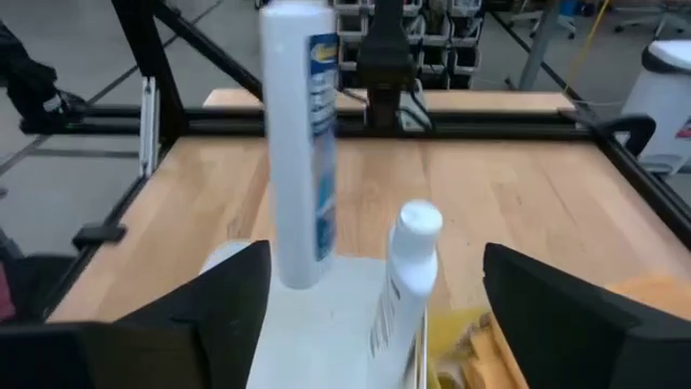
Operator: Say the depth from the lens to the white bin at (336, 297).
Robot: about 36.9 cm
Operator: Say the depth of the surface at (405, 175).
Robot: about 53.5 cm
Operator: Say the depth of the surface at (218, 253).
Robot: about 38.7 cm
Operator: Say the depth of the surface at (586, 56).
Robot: about 302.2 cm
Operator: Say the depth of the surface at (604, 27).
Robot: about 361.2 cm
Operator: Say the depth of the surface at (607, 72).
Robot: about 276.8 cm
